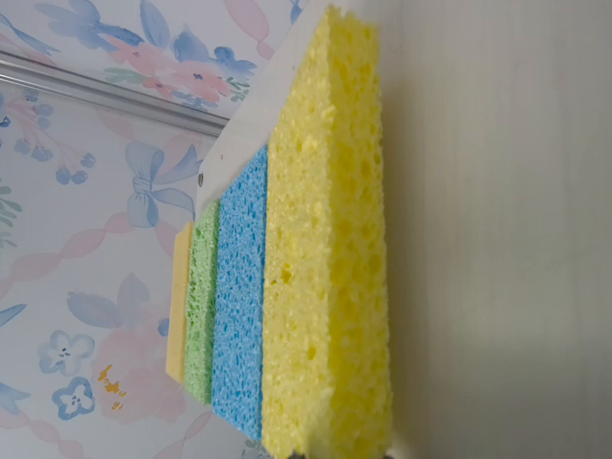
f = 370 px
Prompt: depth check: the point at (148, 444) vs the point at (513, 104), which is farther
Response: The point at (148, 444)

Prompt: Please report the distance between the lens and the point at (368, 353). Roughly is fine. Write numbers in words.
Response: Eight centimetres

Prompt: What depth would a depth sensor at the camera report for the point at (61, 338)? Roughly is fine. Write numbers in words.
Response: Sixty-three centimetres

